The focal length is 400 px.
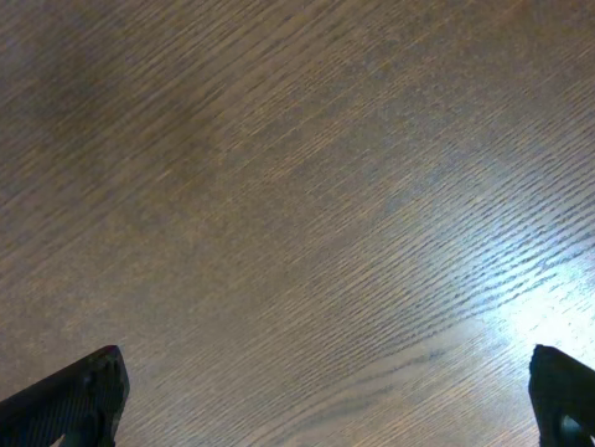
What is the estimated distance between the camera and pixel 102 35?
7.42 inches

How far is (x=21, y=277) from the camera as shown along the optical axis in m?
0.211

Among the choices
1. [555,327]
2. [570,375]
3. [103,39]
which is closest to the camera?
[570,375]

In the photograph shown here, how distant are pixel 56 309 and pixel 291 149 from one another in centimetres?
14.8

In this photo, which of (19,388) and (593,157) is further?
(19,388)

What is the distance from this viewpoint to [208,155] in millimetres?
200

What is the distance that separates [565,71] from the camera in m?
0.193

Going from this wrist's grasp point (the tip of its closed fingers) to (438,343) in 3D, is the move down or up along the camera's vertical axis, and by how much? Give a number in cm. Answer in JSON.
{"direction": "down", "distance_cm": 3.3}

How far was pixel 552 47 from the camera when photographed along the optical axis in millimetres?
191

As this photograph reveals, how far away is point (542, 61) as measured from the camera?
0.192m

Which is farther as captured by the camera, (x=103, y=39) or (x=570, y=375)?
(x=103, y=39)

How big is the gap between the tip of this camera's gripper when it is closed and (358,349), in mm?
135

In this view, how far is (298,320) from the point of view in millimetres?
218

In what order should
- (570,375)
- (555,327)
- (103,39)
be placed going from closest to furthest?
(570,375) → (103,39) → (555,327)

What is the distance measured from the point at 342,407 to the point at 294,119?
0.162 metres

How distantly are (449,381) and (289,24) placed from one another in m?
0.210

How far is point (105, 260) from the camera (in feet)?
0.688

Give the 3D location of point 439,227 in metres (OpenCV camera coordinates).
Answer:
(0.075, 0.002, 0.209)

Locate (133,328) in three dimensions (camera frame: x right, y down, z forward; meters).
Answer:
(-0.087, 0.055, 0.218)

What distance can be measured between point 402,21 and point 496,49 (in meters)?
0.049

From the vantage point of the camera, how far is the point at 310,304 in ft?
0.709

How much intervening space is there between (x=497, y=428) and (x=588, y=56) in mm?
213

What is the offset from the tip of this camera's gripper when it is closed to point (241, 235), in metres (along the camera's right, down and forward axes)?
(-0.034, -0.028, 0.113)

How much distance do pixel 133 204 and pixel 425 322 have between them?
0.545 ft

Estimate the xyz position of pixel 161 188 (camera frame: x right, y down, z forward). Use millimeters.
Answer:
(-67, -18, 203)

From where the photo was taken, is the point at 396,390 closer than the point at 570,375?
No

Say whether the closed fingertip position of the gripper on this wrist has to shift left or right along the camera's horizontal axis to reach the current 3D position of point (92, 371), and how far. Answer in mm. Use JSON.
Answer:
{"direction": "left", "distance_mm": 48}
